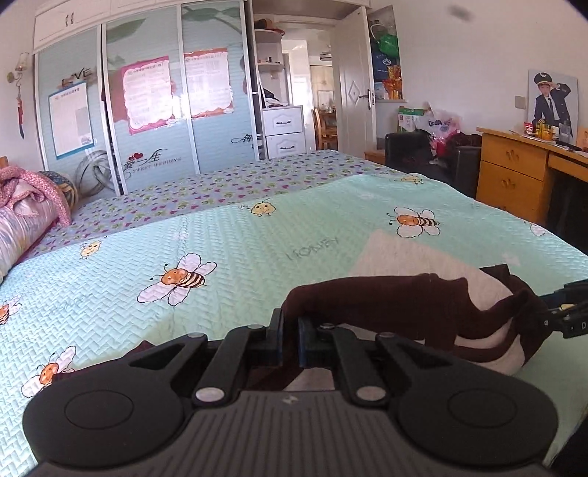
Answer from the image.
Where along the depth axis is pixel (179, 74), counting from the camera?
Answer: 1.77m.
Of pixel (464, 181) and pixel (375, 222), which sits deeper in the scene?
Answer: Pixel (464, 181).
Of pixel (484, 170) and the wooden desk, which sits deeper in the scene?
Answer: Pixel (484, 170).
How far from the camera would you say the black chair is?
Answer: 1.68m.
